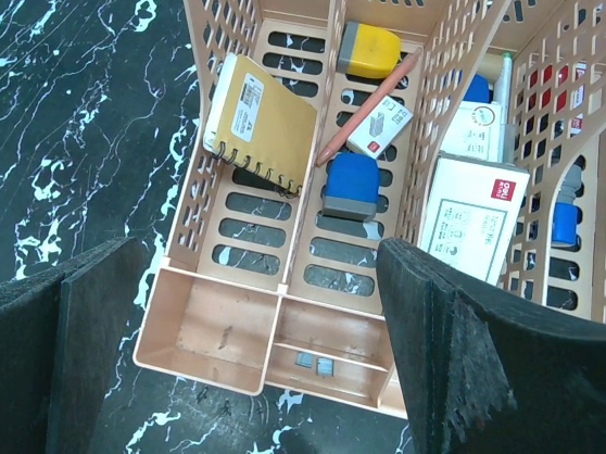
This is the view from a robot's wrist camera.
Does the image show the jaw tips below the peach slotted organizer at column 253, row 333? No
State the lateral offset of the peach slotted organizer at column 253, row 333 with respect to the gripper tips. Left by 0.011 metres
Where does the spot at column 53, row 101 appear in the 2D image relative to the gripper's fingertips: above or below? Above
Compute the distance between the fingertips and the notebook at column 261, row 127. Approximately 0.194 metres
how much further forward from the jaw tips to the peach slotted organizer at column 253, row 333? Approximately 0.054 metres
